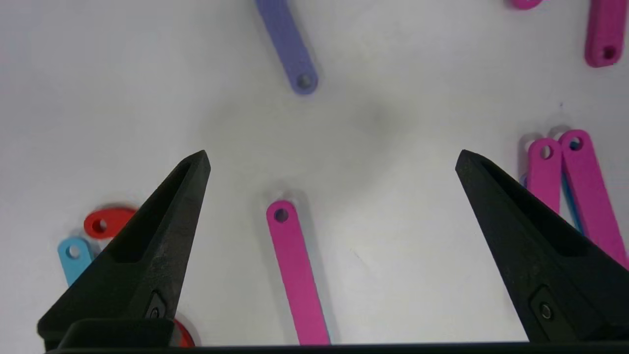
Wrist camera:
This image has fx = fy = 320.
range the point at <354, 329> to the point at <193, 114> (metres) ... 0.188
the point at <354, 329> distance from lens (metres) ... 0.228
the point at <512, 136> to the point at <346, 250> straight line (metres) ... 0.137
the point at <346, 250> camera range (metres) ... 0.221
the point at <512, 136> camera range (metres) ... 0.213
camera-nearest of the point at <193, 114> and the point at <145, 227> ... point at <145, 227>
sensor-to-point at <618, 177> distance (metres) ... 0.216
